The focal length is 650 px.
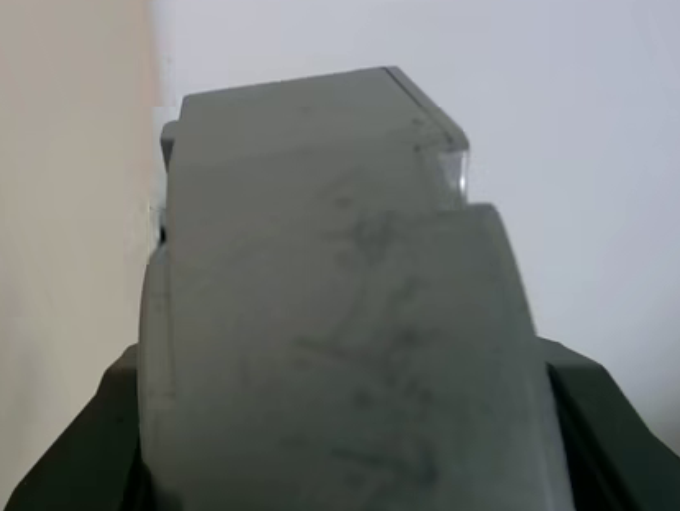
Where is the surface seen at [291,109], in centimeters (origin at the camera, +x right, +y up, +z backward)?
(-0.7, 2.1, -9.2)

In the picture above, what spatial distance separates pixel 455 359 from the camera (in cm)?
6.2

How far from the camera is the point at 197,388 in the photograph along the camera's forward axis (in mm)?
60

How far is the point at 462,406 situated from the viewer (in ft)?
0.198

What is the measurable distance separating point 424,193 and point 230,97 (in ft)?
0.138

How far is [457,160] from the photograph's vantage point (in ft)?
0.251

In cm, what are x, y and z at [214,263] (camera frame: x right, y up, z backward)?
(-1.3, -0.1, -6.6)

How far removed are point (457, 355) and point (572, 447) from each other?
17 millimetres

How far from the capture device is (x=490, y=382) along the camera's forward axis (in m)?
0.062

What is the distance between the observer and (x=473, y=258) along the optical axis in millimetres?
67

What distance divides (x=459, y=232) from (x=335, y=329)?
1.7 cm

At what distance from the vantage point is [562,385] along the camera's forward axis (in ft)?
0.241

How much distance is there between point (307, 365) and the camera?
0.200 feet

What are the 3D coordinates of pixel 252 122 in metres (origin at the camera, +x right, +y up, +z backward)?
(-0.012, 0.018, -0.088)

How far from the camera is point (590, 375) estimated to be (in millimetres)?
77

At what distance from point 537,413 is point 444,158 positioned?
0.030m

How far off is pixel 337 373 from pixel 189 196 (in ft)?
0.088
